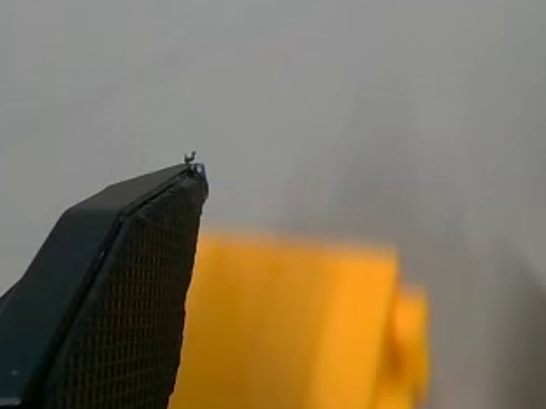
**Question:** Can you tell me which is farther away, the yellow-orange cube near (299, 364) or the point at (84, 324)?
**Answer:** The yellow-orange cube near (299, 364), it's more distant.

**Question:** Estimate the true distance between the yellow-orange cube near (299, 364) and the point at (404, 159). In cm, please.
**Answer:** Around 8.6cm, point to point.

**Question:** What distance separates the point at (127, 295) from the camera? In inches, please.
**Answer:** I'd estimate 3.0in.

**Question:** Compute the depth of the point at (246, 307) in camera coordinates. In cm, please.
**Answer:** Its depth is about 11.3cm.

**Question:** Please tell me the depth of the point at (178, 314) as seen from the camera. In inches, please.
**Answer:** The camera is 3.6in from the point at (178, 314).

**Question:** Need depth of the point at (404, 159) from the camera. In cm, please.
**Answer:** About 17.8cm.

